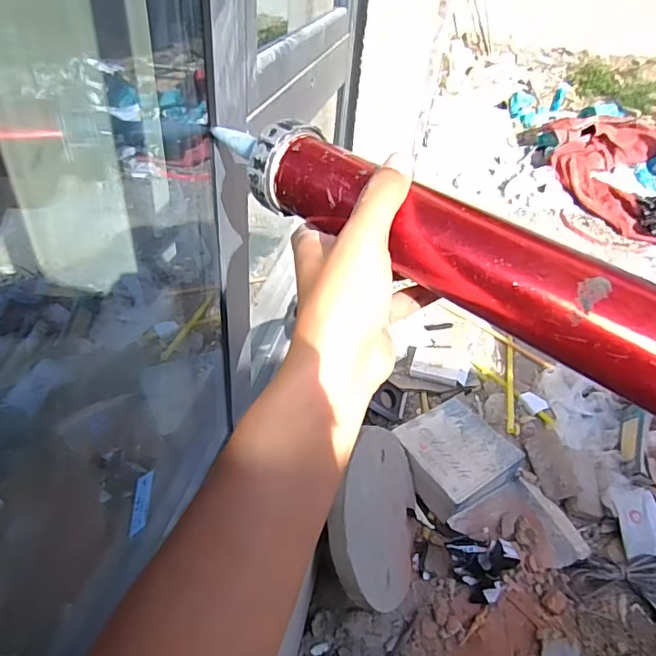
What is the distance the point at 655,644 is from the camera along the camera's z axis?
4.678 ft

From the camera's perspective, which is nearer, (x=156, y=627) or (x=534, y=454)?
(x=156, y=627)

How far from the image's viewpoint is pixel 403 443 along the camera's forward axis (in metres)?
1.633

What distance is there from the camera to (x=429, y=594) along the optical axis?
1.444m

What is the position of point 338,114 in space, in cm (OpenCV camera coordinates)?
(1.8, -41.3, 105.7)

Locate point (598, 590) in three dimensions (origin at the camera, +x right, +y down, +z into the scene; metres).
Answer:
(0.801, 0.782, 1.493)

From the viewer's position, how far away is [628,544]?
1.586 metres

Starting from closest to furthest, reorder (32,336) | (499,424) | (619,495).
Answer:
(619,495) → (499,424) → (32,336)

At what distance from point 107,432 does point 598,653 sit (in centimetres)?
161.1

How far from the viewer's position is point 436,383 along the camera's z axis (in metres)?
2.067

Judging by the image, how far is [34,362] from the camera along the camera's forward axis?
204.2 centimetres

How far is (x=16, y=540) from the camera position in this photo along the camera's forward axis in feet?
5.176

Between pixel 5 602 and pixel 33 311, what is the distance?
120.3 cm

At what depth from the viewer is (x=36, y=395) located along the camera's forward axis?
6.310 feet

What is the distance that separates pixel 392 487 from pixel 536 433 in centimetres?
68.5

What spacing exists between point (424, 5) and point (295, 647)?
7.294ft

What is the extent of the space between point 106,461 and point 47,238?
4.064ft

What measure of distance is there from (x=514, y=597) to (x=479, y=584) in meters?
0.120

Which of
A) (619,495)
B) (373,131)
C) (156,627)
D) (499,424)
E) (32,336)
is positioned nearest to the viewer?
(156,627)

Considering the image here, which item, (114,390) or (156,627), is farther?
(114,390)

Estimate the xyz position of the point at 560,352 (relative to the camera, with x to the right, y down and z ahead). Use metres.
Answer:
(0.116, 0.013, 0.261)

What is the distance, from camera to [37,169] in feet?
7.158

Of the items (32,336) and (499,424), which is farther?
(32,336)
